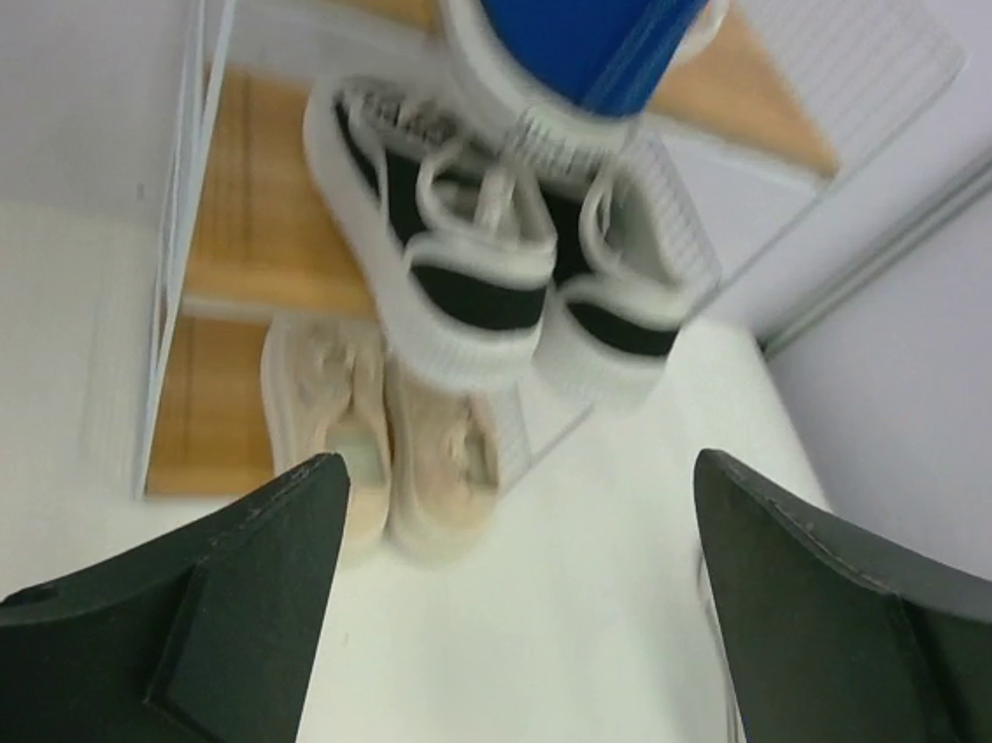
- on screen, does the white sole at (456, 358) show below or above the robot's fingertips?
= above
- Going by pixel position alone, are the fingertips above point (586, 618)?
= yes
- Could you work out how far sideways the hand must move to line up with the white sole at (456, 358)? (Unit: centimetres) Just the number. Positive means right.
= -3.0
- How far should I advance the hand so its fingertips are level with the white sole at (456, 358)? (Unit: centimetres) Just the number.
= 14.4
